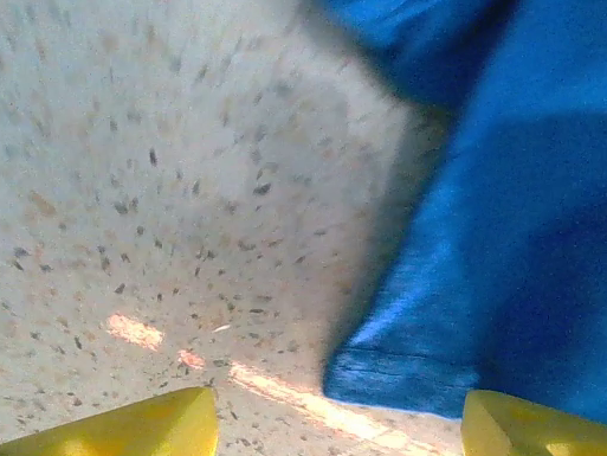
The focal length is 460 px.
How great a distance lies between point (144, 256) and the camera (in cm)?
12.5

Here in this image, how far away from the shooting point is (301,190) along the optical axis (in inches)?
4.81

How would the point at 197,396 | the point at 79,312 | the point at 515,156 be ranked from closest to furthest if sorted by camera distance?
the point at 197,396 < the point at 515,156 < the point at 79,312

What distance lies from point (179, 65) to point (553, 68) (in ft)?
0.28

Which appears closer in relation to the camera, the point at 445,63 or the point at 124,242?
the point at 445,63

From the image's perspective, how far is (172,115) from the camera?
0.12 m

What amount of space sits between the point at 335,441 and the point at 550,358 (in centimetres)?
6.8

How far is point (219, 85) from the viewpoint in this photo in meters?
0.12

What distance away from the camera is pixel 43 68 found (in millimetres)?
114

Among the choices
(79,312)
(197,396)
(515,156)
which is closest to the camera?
(197,396)

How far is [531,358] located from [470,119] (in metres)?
0.07

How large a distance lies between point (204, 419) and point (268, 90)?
7.7cm

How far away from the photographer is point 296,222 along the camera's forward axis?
12.4cm

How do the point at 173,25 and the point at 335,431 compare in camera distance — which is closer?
the point at 173,25

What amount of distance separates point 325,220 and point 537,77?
6.0 cm

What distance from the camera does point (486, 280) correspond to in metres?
0.12

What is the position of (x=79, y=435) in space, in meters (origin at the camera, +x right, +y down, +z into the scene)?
(-0.035, 0.032, 0.072)

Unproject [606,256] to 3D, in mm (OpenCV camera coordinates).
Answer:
(74, 7, 107)

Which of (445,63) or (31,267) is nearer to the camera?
(445,63)

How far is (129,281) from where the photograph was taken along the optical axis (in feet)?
0.41

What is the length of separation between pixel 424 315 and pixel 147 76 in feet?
0.31

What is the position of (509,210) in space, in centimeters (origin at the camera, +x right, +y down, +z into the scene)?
(5.2, -0.4, 11.3)

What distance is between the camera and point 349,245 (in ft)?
0.41
